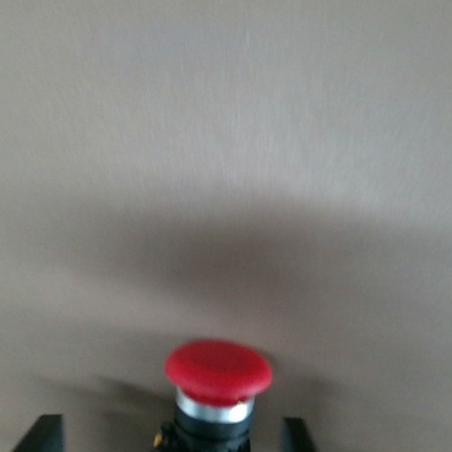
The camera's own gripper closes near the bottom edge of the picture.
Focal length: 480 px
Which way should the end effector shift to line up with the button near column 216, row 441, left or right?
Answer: right
